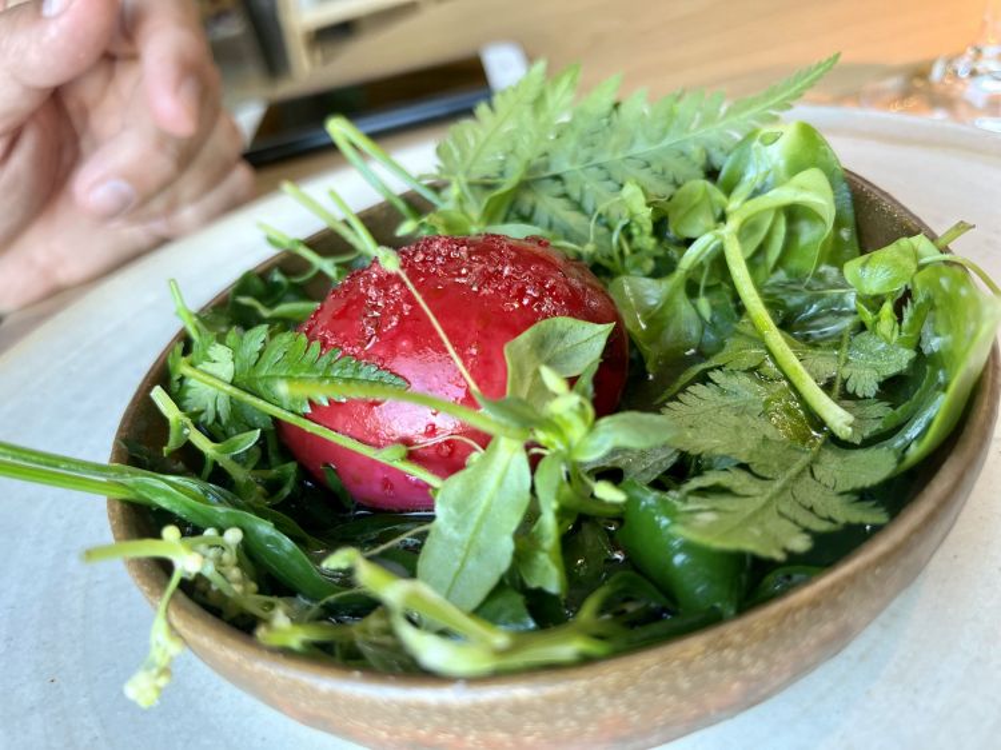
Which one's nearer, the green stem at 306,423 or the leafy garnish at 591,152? green stem
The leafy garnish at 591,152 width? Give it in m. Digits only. 0.029
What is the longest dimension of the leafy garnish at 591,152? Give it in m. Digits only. 0.068
